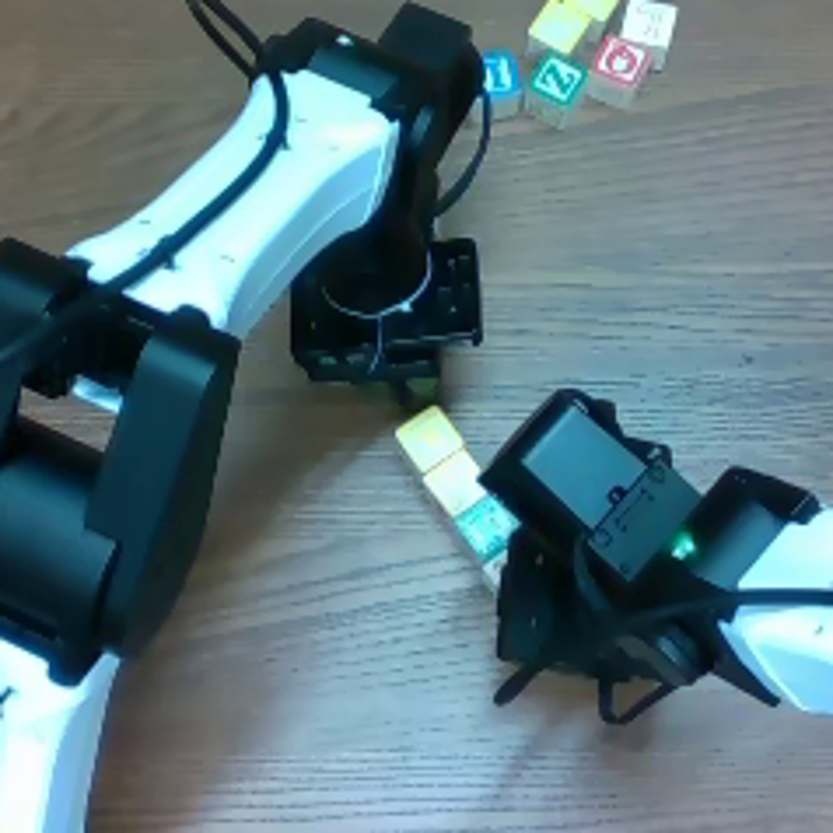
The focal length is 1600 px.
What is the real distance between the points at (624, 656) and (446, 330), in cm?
18.8
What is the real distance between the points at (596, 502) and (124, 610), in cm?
23.1
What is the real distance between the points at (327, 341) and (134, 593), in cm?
32.2
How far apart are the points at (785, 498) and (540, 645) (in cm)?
19.9
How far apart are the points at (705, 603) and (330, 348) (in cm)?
28.7
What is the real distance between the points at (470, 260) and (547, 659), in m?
0.211
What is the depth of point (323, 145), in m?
0.632
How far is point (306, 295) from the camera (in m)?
0.853
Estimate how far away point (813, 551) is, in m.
0.586
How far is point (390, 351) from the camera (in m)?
0.826
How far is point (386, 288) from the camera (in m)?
0.793
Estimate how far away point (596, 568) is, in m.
0.747
